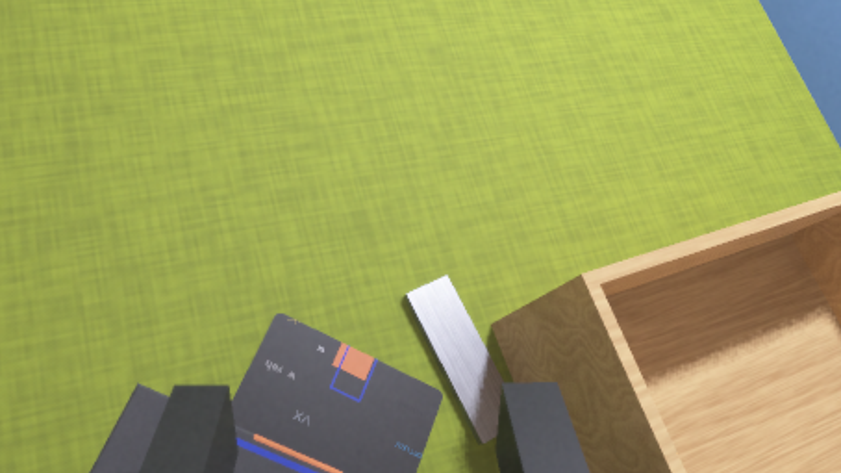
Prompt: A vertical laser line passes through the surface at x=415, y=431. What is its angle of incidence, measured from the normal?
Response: 0 degrees

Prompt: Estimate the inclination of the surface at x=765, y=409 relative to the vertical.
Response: 90 degrees

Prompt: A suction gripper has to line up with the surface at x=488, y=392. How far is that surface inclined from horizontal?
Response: 0 degrees

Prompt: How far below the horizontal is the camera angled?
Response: 62 degrees

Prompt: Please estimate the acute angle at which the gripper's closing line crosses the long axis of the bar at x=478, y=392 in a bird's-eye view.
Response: 63 degrees

